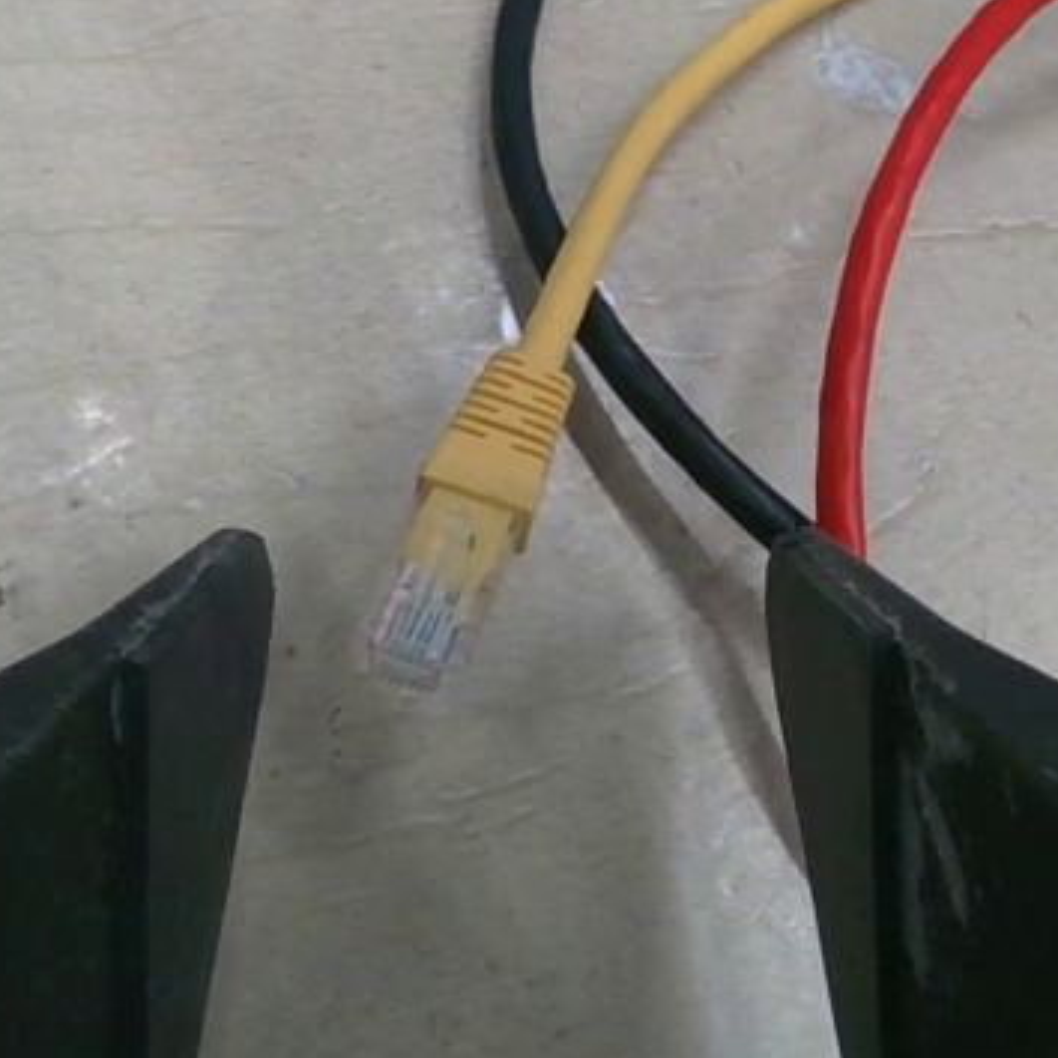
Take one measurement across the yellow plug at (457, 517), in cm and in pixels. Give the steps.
True span ≈ 1.4 cm
Edge pixels: (420, 504), (524, 542)
Span in the image = √((524 − 420)² + (542 − 504)²) = 111 px
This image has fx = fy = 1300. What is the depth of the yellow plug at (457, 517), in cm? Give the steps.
Distance = focal length × true span ÷ span in the image = 1300 × 1.4 ÷ 111 = 16.4 cm
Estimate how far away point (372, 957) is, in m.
0.151
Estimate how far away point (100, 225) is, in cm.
17.7
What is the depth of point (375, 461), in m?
0.173
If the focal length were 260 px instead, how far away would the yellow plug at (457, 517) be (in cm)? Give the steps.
Distance = focal length × true span ÷ span in the image = 260 × 1.4 ÷ 111 = 3.3 cm
